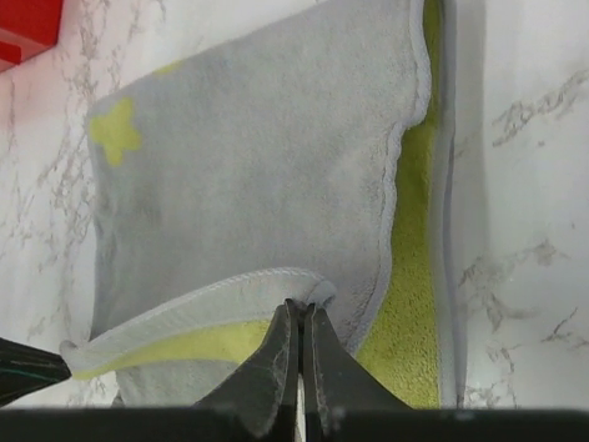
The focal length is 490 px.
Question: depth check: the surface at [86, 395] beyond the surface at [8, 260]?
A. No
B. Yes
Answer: A

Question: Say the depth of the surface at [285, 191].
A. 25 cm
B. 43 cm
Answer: A

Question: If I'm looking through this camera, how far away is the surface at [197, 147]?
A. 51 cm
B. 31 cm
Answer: B

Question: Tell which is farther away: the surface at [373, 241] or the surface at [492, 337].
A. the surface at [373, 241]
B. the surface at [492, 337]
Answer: A

